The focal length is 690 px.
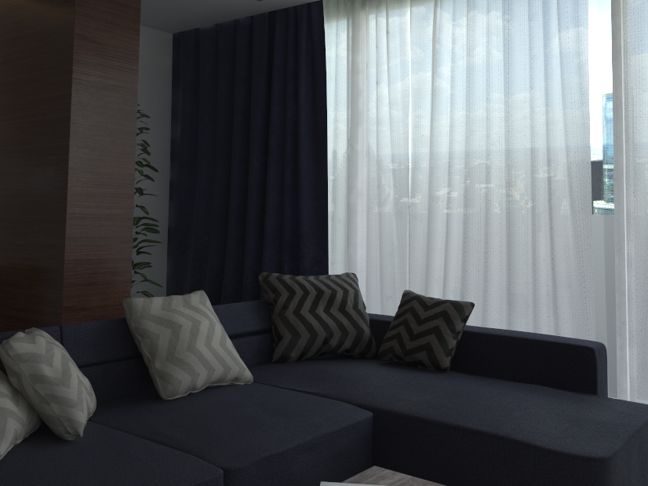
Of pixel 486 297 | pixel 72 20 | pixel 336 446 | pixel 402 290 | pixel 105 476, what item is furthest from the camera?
pixel 402 290

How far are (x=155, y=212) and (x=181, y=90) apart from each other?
3.31ft

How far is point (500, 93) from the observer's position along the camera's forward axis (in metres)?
4.09

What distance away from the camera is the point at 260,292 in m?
5.15

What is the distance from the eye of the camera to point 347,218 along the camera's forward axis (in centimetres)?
466

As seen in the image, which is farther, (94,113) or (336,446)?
(94,113)

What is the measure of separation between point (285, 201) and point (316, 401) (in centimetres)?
226

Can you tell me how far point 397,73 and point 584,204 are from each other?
1455 mm

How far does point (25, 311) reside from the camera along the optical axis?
13.1ft

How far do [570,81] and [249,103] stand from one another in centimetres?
237

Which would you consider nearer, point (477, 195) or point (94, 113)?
point (94, 113)

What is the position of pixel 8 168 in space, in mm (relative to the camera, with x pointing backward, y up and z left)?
(-4113, 448, 1916)

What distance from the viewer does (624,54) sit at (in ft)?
11.8

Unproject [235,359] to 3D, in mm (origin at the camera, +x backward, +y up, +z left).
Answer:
(-3059, -498, 383)

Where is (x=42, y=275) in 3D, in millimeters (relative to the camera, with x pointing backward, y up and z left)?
(-3878, -181, 1579)

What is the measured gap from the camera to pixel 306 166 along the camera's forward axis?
15.8ft

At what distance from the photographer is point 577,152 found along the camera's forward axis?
150 inches

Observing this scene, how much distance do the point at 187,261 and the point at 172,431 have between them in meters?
3.22

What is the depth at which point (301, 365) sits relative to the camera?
345cm

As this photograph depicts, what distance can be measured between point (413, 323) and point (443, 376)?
0.35 metres

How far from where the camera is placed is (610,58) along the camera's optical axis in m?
3.77

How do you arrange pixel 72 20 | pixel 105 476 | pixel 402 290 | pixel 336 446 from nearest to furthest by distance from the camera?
pixel 105 476 < pixel 336 446 < pixel 72 20 < pixel 402 290
